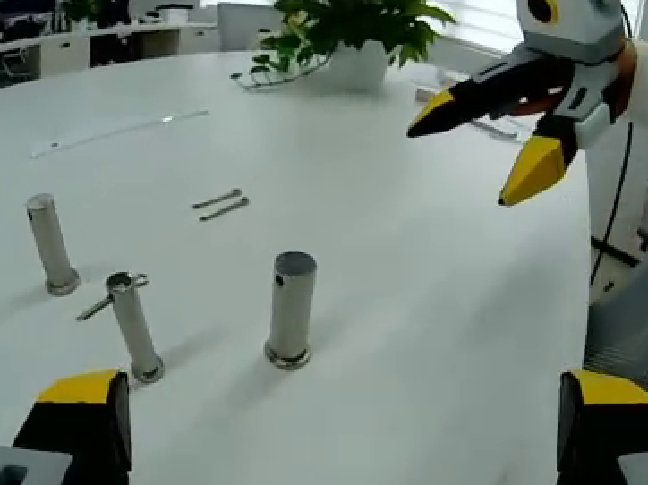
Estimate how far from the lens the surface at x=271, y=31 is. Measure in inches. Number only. 62.9
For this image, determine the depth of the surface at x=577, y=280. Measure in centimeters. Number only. 30.4
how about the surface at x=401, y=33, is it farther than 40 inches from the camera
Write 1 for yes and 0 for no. 0
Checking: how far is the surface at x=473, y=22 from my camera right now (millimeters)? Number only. 1958
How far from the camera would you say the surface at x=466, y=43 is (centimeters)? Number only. 202.4
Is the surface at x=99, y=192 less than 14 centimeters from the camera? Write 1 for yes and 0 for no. 0
